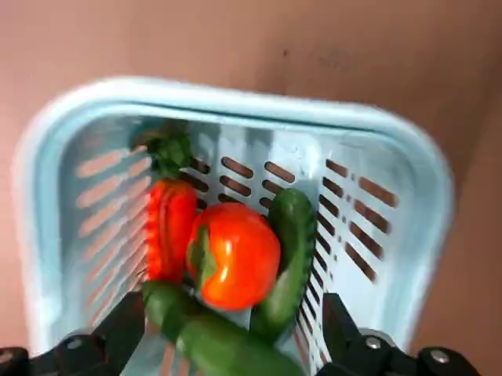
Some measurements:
Q: In this image, is the tomato at [234, 248] less than 200 millimetres from the tips of the fingers?
a) Yes
b) No
A: a)
